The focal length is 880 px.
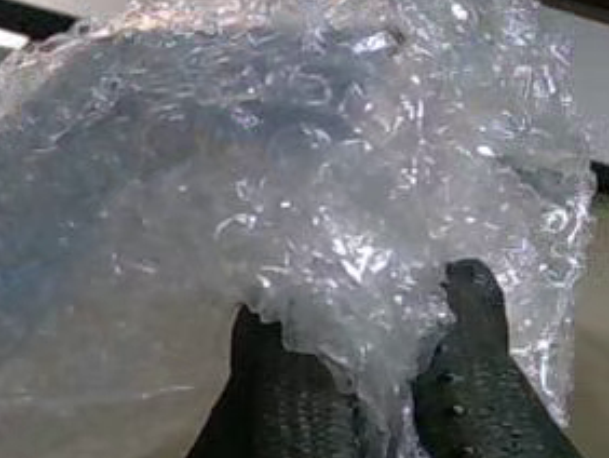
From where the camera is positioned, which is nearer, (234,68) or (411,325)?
(411,325)

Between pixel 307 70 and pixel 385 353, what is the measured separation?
3.9 cm

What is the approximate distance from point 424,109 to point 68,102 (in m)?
0.046

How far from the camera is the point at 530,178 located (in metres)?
0.116

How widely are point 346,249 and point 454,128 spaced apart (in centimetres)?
2.8

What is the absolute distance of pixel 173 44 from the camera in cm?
11.1

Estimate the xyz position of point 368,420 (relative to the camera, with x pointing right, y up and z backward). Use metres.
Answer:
(0.005, -0.016, -0.073)

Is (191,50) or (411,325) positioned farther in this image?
(191,50)

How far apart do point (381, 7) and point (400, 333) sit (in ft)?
0.168

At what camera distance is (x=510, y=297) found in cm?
10.5

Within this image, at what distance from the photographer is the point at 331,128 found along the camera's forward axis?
10.1 centimetres

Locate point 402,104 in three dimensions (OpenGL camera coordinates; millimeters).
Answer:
(12, 15, -107)

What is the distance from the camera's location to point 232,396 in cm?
7.7

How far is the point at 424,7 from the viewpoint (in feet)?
0.387

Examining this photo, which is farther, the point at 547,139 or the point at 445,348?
the point at 547,139

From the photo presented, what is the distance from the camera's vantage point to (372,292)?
8.6 centimetres

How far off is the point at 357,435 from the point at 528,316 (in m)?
0.043

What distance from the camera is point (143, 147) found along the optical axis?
0.108 m

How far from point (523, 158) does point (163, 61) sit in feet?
0.160

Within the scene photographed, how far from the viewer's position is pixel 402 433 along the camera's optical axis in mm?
72

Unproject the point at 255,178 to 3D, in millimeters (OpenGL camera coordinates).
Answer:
(-6, 6, -99)
